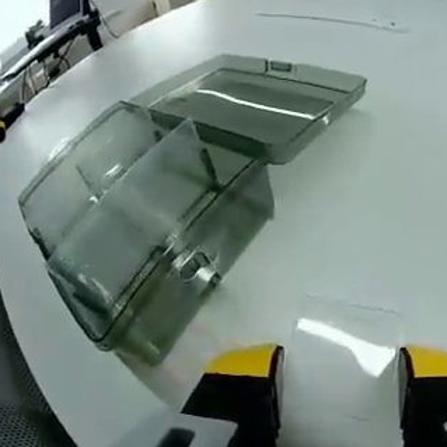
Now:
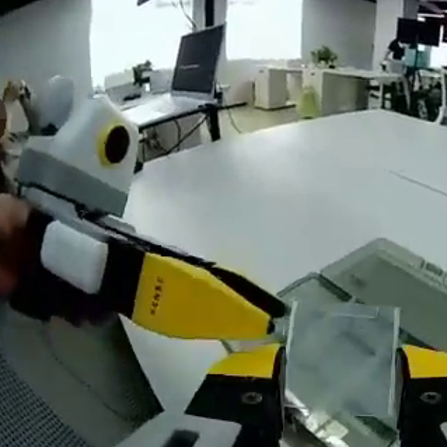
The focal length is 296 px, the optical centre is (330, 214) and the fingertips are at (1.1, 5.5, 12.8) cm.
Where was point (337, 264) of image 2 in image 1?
[156, 88]
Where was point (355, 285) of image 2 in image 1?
[173, 104]
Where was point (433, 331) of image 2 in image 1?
[267, 126]
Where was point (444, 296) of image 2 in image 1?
[294, 94]
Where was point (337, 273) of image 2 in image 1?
[156, 100]
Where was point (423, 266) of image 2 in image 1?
[268, 68]
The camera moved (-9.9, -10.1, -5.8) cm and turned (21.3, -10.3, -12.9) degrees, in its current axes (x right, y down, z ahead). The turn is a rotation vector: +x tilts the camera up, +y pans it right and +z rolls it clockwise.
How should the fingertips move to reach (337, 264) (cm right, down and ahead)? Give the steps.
Match in image 1: (156, 88)
Lens distortion: too large to triangulate
Depth by eye ≈ 32.2 cm
Right of the camera = (x − centre x) × depth / focal length = (337 − 330) × 32.2 / 296 = 0.8 cm
Down from the camera = (y − centre y) × depth / focal length = (264 − 214) × 32.2 / 296 = 5.4 cm
From the fingertips = (right, down, depth) − fingertips = (0.8, 5.4, 32.2) − (1.1, 5.5, 12.8) = (-0.3, -0.1, 19.4) cm
If I closed now, would that point be between the fingertips? no
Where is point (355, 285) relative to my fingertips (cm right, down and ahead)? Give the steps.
Match in image 1: (173, 104)
Lens distortion: too large to triangulate
Depth by eye ≈ 30.4 cm
Right of the camera ≈ 2.6 cm
Down from the camera ≈ 7.5 cm
From the fingertips = (right, down, depth) − fingertips = (2.6, 7.5, 30.4) − (1.1, 5.5, 12.8) = (1.5, 2.0, 17.6) cm
If I closed now, would that point be between the fingertips? no
